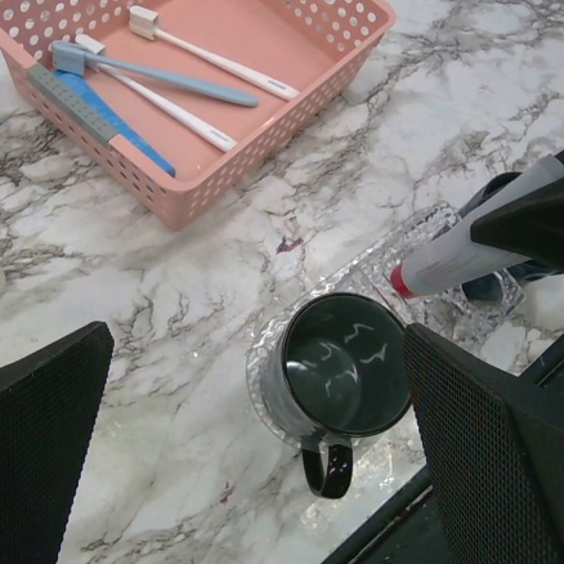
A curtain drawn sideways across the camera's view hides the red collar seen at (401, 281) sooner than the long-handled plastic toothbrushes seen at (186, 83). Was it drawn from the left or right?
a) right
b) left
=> a
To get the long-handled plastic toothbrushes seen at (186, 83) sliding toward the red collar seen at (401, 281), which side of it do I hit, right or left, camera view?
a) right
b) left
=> b
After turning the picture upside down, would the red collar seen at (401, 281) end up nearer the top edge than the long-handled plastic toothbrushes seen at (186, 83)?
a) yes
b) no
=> a
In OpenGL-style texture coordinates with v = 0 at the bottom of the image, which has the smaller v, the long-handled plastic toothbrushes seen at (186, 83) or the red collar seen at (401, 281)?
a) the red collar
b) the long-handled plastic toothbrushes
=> a
